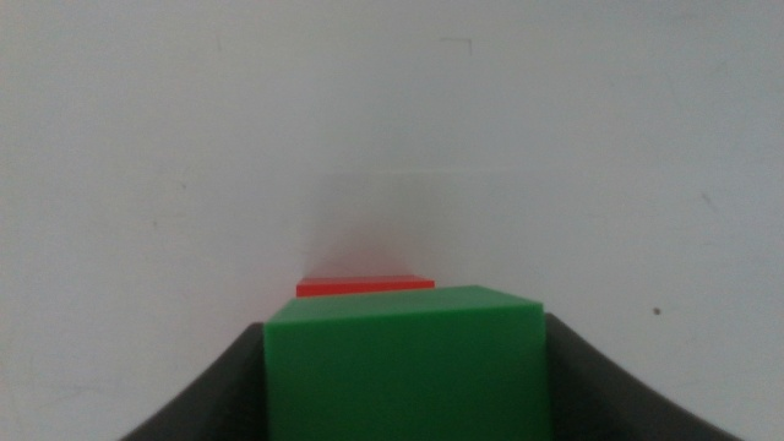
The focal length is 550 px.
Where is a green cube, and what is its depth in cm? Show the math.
Pixel: (407, 365)
Edge pixels: (266, 368), (545, 362)
Span in pixels = √((545 - 266)² + (368 - 362)²) = 279 px
Actual span ≈ 5.0 cm
Distance from the camera = focal length · actual span / span in pixels = 550 · 5.0 / 279 = 9.9 cm
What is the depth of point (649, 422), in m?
0.076
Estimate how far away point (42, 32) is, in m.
0.233
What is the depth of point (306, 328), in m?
0.097
